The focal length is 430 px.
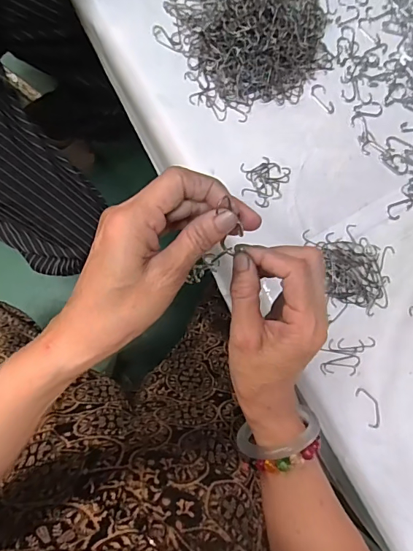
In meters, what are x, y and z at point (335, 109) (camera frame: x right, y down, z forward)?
(0.146, -0.188, 0.480)

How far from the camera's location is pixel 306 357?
273mm

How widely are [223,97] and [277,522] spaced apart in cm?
40.3

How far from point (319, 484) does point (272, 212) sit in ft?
0.863

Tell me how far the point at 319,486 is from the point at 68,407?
0.293m

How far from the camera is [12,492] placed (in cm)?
36.4

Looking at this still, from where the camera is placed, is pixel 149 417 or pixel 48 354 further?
pixel 149 417

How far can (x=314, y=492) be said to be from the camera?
314 mm

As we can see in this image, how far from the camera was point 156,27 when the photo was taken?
451 mm

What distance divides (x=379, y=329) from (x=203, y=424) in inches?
8.53

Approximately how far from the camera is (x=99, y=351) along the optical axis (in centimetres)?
23.7

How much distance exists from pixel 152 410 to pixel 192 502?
0.152 m

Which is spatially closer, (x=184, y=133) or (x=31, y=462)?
(x=31, y=462)

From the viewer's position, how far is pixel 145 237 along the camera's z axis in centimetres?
22.7

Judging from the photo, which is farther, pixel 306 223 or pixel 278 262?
pixel 306 223

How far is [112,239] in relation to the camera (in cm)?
22.4

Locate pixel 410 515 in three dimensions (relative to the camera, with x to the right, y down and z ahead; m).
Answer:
(0.210, 0.247, 0.447)

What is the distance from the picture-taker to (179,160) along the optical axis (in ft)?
1.488

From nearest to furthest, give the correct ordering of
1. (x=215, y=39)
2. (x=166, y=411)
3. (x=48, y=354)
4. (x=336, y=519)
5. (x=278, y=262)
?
(x=48, y=354) < (x=278, y=262) < (x=336, y=519) < (x=215, y=39) < (x=166, y=411)

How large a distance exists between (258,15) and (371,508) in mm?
521

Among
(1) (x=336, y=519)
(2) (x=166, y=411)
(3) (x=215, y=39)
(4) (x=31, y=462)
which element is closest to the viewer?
(1) (x=336, y=519)

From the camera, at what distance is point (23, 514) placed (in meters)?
0.342

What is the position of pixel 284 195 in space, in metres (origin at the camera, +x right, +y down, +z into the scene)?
(0.084, -0.087, 0.462)
